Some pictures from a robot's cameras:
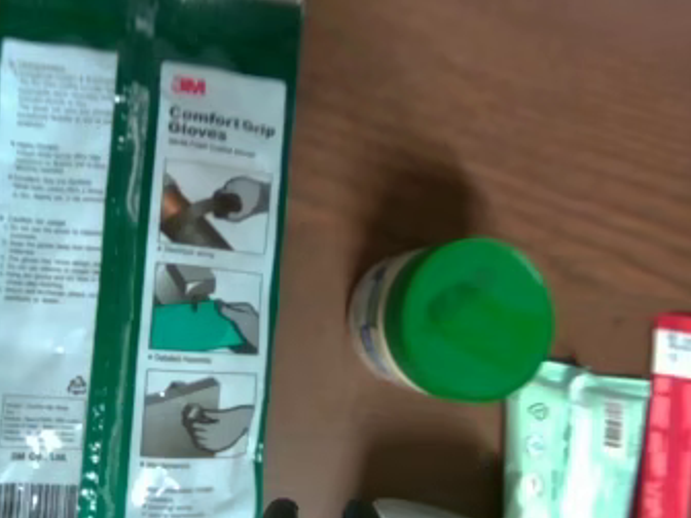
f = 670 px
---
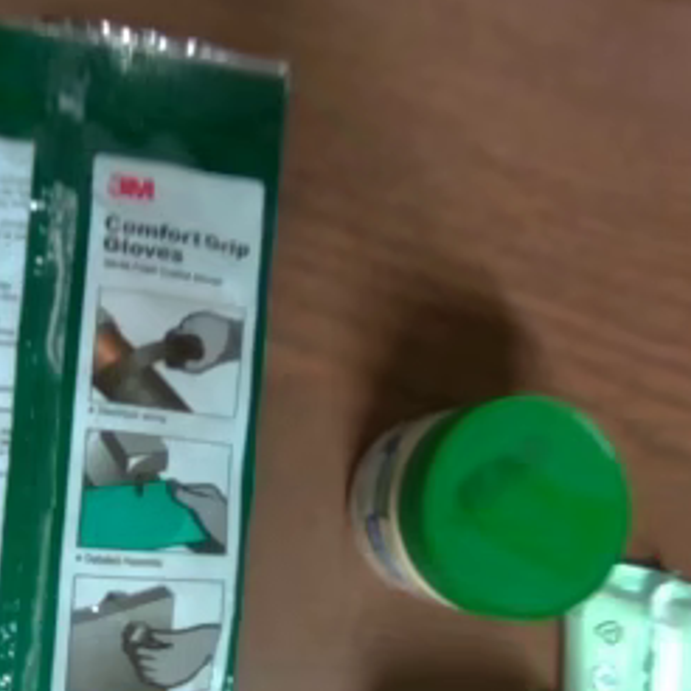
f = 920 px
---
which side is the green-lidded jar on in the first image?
Right
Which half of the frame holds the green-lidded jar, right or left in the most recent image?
Right
